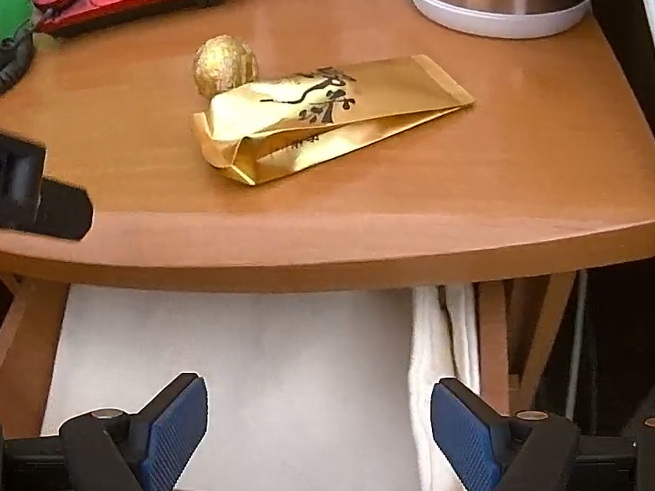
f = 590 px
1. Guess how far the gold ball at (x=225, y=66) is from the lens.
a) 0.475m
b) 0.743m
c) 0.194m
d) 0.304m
d
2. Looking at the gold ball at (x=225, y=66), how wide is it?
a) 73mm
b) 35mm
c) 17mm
b
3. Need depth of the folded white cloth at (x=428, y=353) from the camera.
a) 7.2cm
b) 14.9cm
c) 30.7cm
c
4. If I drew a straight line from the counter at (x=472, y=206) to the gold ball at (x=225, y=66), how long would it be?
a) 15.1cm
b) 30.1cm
a
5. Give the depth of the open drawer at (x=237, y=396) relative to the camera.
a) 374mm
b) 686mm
a
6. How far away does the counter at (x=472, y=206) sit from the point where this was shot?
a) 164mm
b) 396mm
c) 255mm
c
